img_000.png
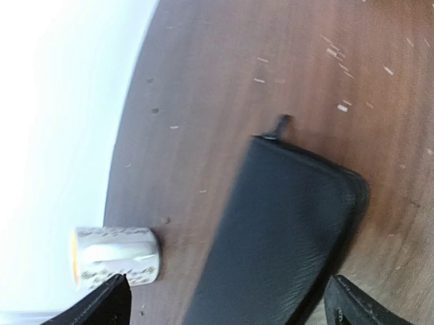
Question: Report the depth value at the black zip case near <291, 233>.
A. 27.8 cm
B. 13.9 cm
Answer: B.

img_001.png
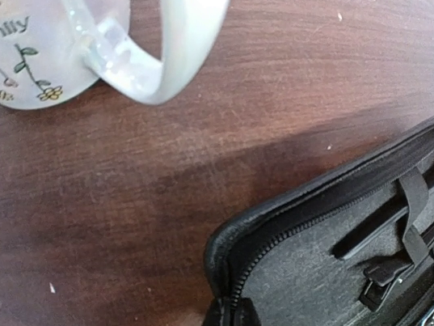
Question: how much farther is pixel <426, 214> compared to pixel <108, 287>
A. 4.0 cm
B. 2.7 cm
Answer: A.

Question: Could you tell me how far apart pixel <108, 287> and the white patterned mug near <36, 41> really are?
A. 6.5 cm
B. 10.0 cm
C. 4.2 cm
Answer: B.

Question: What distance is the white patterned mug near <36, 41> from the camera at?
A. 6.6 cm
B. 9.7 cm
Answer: A.

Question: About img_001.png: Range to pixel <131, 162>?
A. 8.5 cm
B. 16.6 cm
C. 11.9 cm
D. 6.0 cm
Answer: C.

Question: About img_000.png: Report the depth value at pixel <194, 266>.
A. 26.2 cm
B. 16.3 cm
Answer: A.

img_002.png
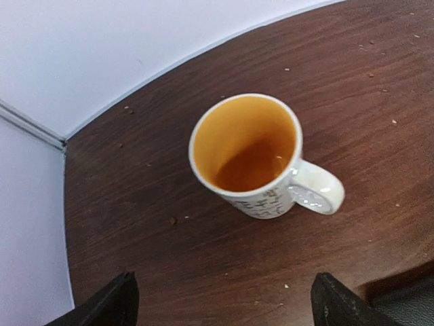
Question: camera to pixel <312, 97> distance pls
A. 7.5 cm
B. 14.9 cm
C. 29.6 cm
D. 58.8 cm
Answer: C.

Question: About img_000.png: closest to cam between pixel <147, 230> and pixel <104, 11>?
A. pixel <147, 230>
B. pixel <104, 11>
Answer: A.

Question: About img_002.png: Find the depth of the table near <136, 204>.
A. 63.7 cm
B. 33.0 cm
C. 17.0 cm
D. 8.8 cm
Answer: B.

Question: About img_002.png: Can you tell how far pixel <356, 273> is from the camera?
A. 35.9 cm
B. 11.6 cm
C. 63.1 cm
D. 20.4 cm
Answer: D.

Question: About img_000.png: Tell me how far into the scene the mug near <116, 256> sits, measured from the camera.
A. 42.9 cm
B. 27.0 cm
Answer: B.

